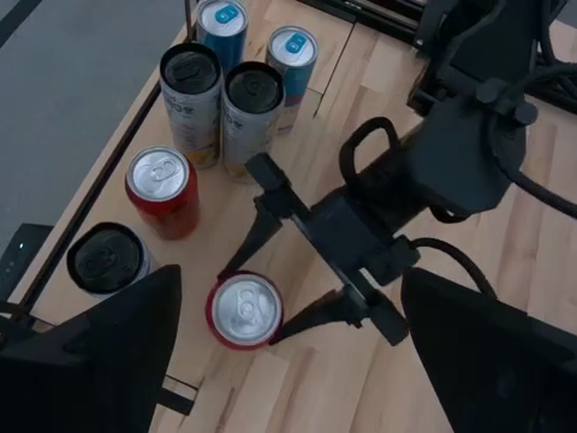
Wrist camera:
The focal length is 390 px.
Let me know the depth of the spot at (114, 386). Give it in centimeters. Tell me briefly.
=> In this image, the depth of the spot at (114, 386) is roughly 6.2 centimeters.
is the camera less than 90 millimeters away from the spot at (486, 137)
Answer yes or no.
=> no
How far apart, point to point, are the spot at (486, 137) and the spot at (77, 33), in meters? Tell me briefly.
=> A string stretched from the spot at (486, 137) to the spot at (77, 33) would measure 1.745 meters.
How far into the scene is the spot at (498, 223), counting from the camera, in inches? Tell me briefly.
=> Relative to the camera, the spot at (498, 223) sits at a depth of 22.8 inches.
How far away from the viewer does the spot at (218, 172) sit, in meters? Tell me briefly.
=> From the viewpoint of this photo, the spot at (218, 172) is 0.483 meters away.
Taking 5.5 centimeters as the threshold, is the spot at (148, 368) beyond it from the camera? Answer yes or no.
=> yes
